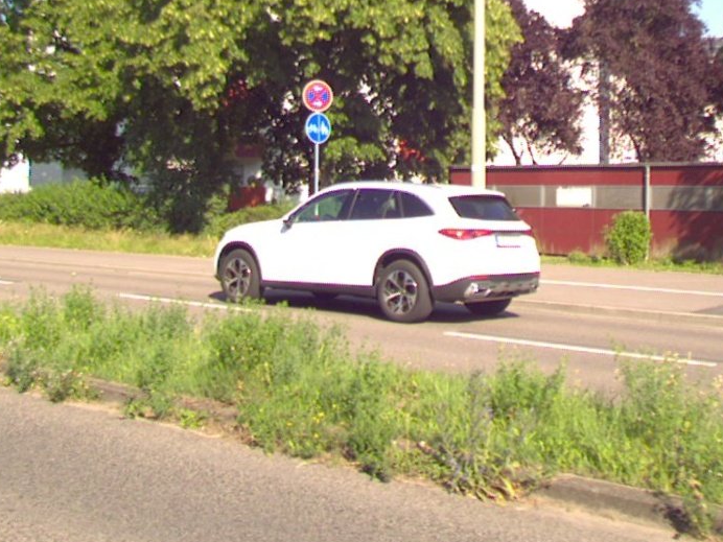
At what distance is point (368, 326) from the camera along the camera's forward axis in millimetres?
11878

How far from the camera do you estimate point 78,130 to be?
122 ft

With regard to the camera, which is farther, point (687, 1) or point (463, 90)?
point (687, 1)

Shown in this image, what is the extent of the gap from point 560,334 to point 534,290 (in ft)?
1.77

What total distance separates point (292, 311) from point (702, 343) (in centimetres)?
511

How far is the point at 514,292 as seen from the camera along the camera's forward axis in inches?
445

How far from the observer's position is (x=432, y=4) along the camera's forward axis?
26.7m

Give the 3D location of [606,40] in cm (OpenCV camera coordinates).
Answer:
(841, -765, 3474)

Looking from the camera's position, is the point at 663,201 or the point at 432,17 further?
the point at 432,17

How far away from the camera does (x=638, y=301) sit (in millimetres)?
14257

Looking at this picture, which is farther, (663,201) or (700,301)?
(663,201)

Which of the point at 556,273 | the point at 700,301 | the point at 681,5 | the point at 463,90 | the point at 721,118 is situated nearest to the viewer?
the point at 556,273

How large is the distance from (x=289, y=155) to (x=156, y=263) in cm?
1452

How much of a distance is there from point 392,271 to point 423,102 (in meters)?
17.2

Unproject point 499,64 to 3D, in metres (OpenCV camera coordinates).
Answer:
(3.63, -5.23, 26.56)

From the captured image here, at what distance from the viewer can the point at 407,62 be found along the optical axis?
87.8 feet

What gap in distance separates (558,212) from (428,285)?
5.70 ft

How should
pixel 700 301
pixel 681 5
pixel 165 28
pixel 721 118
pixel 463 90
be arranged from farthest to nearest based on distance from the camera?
1. pixel 721 118
2. pixel 681 5
3. pixel 463 90
4. pixel 165 28
5. pixel 700 301

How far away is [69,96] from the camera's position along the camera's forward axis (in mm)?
34086

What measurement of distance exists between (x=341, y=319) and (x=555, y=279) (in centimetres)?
272

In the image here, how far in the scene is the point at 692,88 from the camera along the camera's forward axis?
111ft

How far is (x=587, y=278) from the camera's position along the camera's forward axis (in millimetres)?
11958

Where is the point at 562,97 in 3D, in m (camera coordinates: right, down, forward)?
(7.17, -5.99, 36.26)
